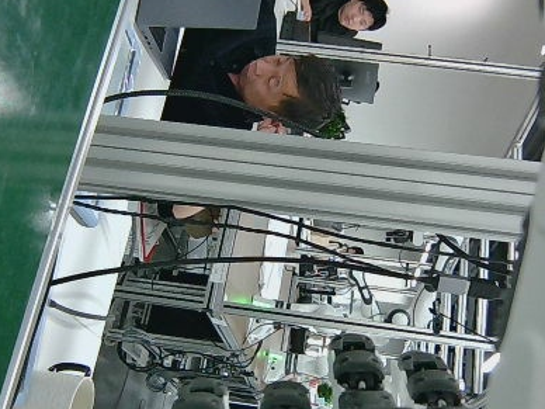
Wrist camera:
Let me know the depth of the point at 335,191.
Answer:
About 521 mm from the camera.
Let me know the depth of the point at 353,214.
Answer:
About 520 mm from the camera.
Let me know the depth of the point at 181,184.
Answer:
About 534 mm from the camera.
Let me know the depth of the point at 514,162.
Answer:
About 519 mm from the camera.
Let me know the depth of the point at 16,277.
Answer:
About 325 mm from the camera.
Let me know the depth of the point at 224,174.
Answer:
About 532 mm from the camera.
